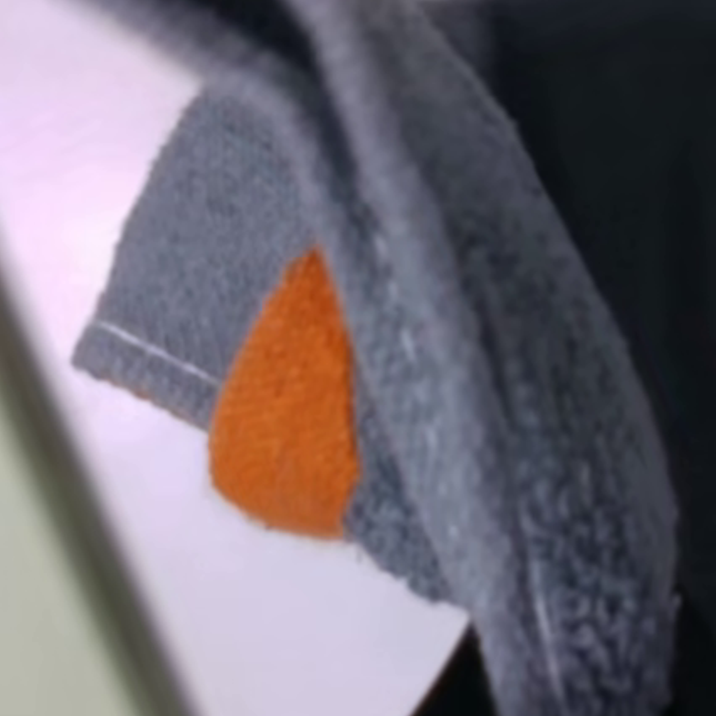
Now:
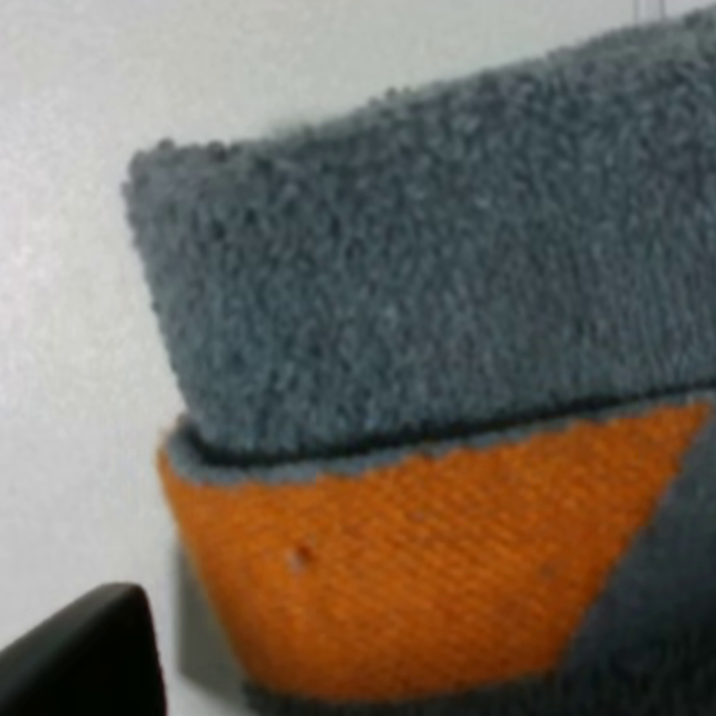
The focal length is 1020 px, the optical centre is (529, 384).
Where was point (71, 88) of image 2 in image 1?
out of view
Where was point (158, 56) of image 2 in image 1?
out of view
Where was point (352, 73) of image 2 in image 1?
out of view
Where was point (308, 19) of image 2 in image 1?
out of view
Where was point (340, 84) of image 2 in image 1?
out of view
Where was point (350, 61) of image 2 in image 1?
out of view
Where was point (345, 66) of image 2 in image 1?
out of view
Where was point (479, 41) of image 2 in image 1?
out of view
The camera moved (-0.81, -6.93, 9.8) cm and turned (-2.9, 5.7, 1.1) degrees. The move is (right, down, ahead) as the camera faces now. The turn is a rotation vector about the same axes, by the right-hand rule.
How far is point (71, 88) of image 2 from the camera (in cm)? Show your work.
Same point in image 1: out of view, so can't triangulate
Estimated depth ≈ 12.0 cm
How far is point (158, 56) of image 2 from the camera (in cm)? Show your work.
Same point in image 1: out of view, so can't triangulate
Estimated depth ≈ 12.0 cm
